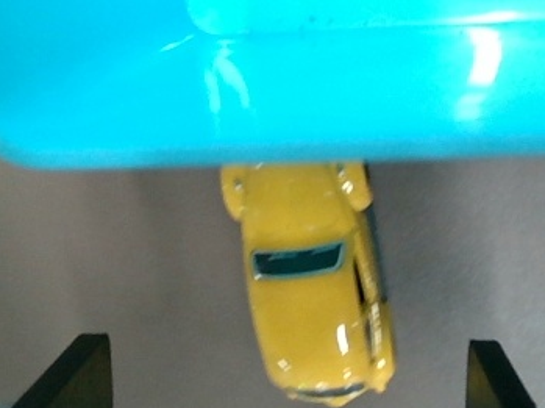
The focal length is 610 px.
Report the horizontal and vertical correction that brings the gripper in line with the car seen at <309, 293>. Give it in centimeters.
Right 0.5 centimetres; up 1.4 centimetres
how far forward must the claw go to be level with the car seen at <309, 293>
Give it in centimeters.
About 2.6 centimetres
